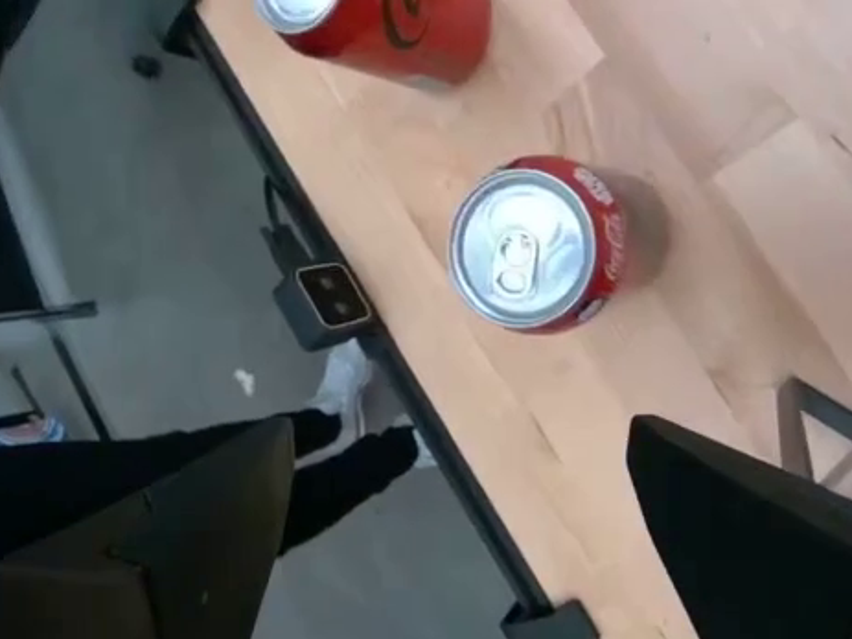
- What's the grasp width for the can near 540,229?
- 6.0 cm
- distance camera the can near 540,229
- 19.9 cm
